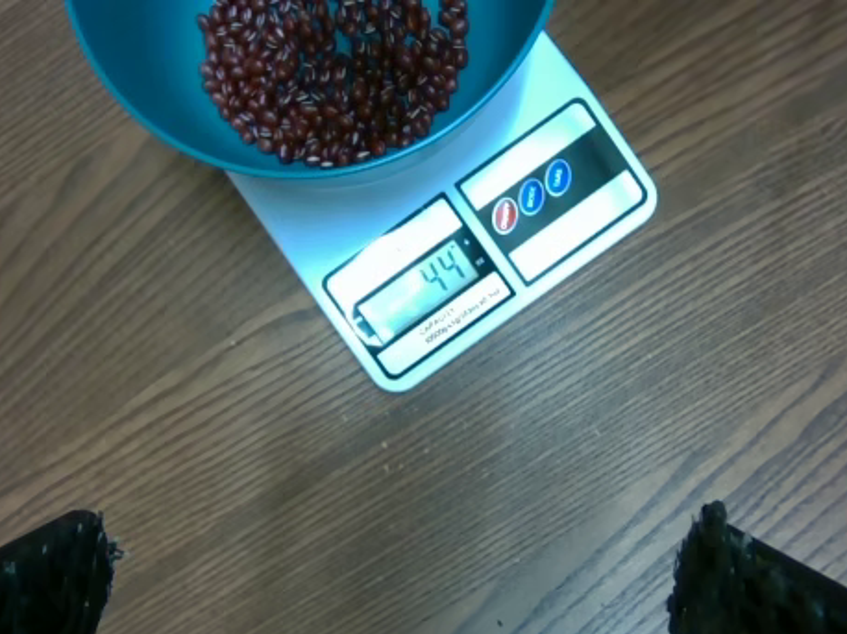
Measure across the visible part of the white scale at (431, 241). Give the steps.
True size ≈ 15.1 cm
Edge pixels: (310, 289), (591, 94)
Size in pixels = √((591 - 310)² + (289 - 94)²) = 342 px
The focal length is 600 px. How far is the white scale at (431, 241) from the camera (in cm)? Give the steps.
Depth = focal length · true size / size in pixels = 600 · 15.1 / 342 = 26.5 cm
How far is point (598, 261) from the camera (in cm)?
28.0
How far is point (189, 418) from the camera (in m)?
0.289
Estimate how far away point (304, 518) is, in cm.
28.2
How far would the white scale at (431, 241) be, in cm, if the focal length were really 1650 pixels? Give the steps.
Depth = focal length · true size / size in pixels = 1650 · 15.1 / 342 = 72.9 cm
